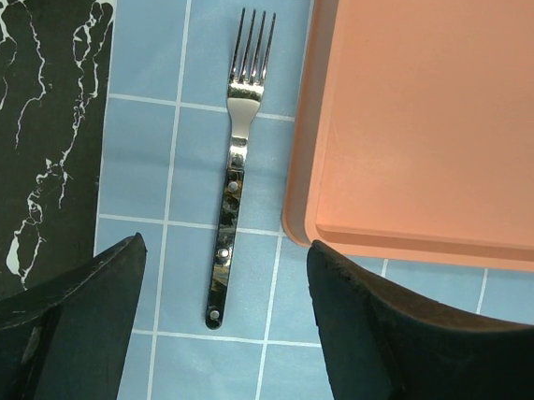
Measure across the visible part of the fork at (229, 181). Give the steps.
Physical size ~ 19.2 cm
Edge pixels: (205, 323), (252, 47)
Size in pixels = sqrt((252 - 205)**2 + (323 - 47)**2) = 280 px
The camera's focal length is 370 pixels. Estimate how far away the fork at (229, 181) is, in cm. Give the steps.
Depth = focal length * physical size / size in pixels = 370 * 19.2 / 280 = 25.4 cm
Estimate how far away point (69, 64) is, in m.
0.238
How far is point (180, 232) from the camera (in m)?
0.256
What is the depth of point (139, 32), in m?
0.238
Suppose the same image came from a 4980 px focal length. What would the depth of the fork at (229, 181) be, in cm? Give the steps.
Depth = focal length * physical size / size in pixels = 4980 * 19.2 / 280 = 341.5 cm
